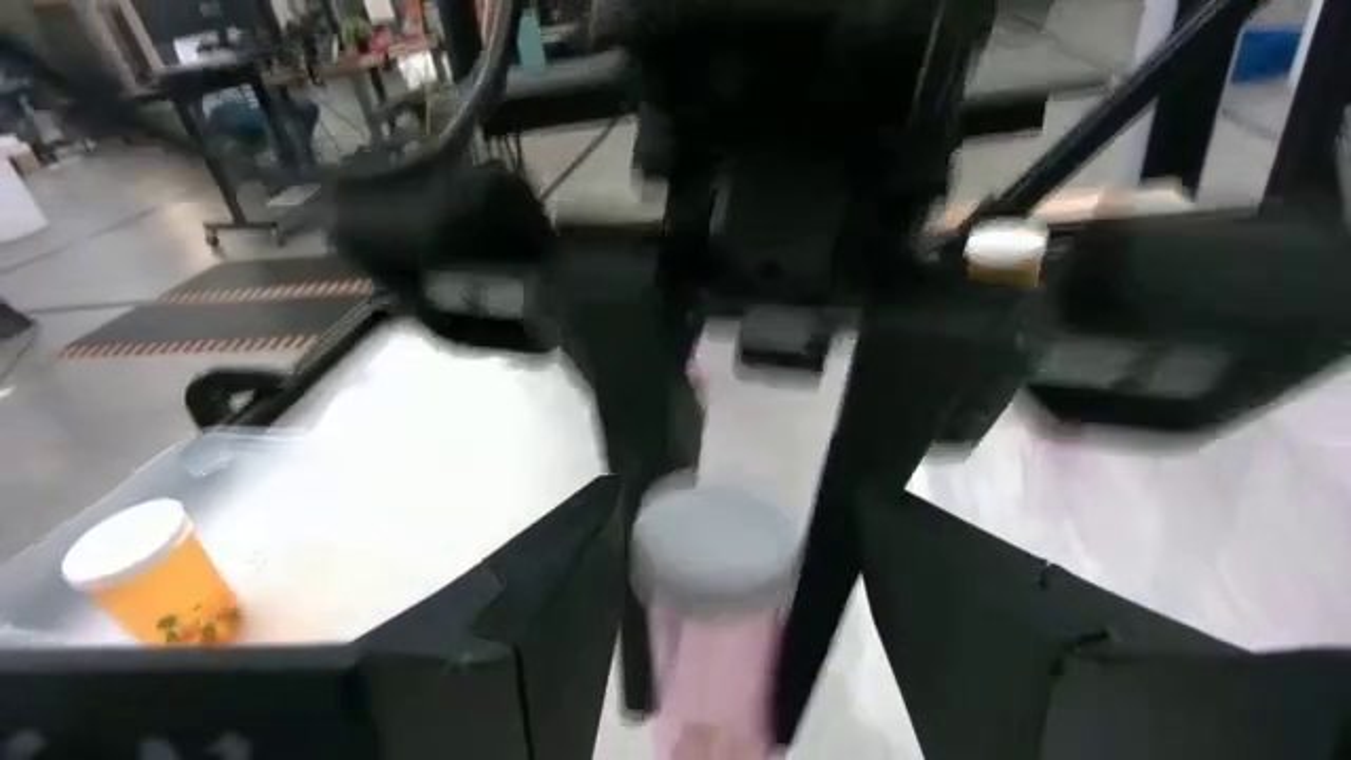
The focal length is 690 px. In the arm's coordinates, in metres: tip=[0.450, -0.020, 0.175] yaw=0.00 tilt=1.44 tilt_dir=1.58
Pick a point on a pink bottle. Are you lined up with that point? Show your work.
Pink bottle: pixel (714, 537)
Going straight down, the gripper lands at: (746, 517)
Gap right in the image: about -0.005 m
Gap up in the image: about -0.004 m
Image right, in the arm's axes = (cos(yaw), sin(yaw)) = (cos(0.00), sin(0.00)) = (1.000, 0.000)
Image up, in the arm's axes = (-sin(yaw), cos(yaw)) = (0.000, 1.000)
Move = gap right * image right + gap up * image up = -0.005 * (1.000, 0.000) + (-0.004) * (0.000, 1.000) = (-0.005, -0.004) m
New position = tip + move = (0.450, -0.020) + (-0.005, -0.004) = (0.445, -0.024) m
Distance to move = sqrt((-0.005)^2 + (-0.004)^2) = 0.006 m
Lined up (within 0.02 m)? 0.006 < 0.02, so yes
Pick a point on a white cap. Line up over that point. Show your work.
White cap: pixel (129, 541)
Going straight down, the gripper lands at: (746, 517)
Gap right in the image: about -0.262 m
Gap up in the image: about 0.140 m (as if seen from straight overhead; perspective puts the point's pixel below the landing spot)
Image right, in the arm's axes = (cos(yaw), sin(yaw)) = (cos(0.00), sin(0.00)) = (1.000, 0.000)
Image up, in the arm's axes = (-sin(yaw), cos(yaw)) = (0.000, 1.000)
Move = gap right * image right + gap up * image up = -0.262 * (1.000, 0.000) + 0.140 * (0.000, 1.000) = (-0.262, 0.140) m
New position = tip + move = (0.450, -0.020) + (-0.262, 0.140) = (0.188, 0.120) m
Distance to move = sqrt((-0.262)^2 + 0.140^2) = 0.297 m
Lined up to begin with (within 0.02 m)? 0.297 >= 0.02, so no
